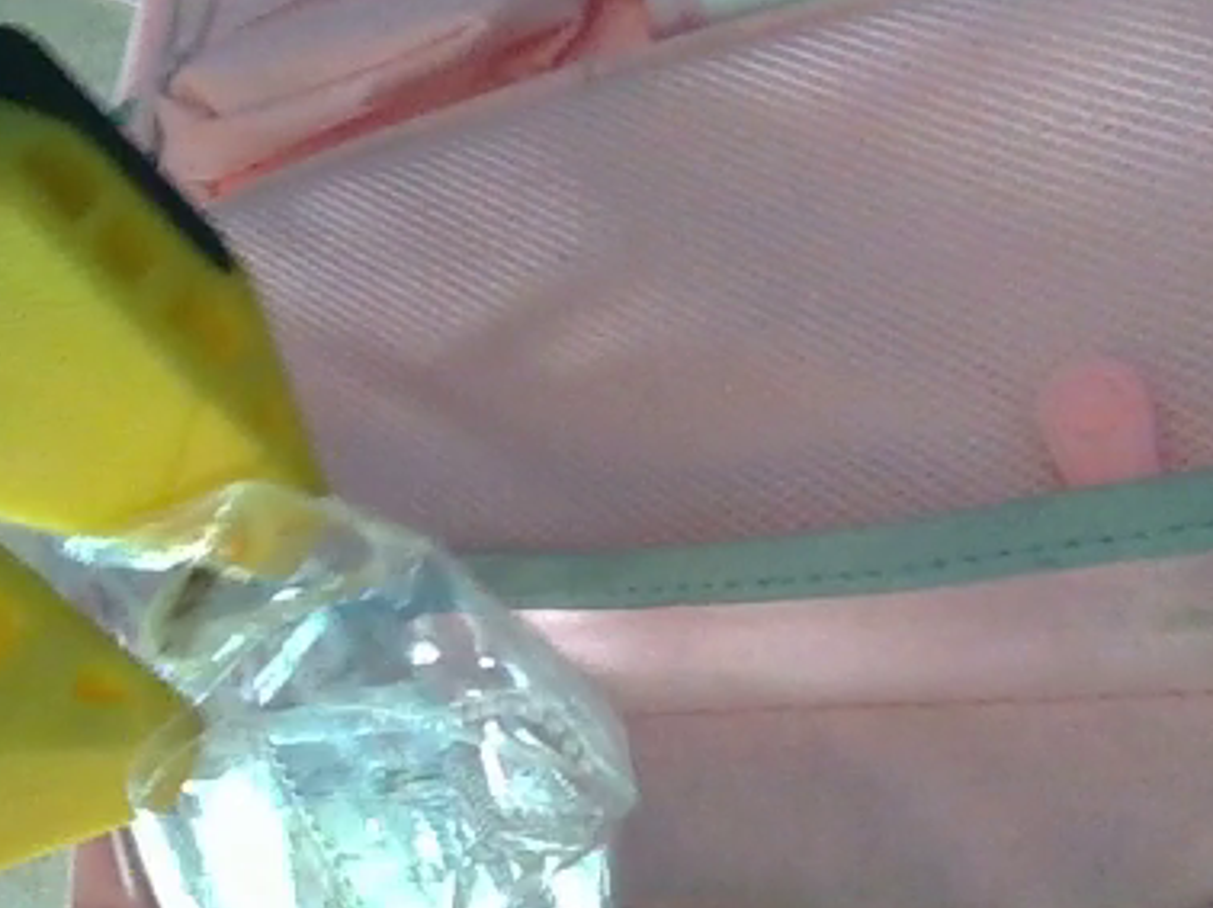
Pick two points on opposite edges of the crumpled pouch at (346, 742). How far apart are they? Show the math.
Actual span ≈ 4.1 cm
Endpoints: (184, 790), (579, 674)
Span in the image = √((579 - 184)² + (790 - 674)²) = 412 px
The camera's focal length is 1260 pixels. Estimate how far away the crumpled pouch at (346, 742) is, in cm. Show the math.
Depth = focal length · actual span / span in the image = 1260 · 4.1 / 412 = 12.5 cm
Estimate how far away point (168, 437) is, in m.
0.15
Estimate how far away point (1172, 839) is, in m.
0.15
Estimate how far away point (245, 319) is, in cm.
15.7
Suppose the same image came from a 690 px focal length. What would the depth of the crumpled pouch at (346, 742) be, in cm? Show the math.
Depth = focal length · actual span / span in the image = 690 · 4.1 / 412 = 6.9 cm
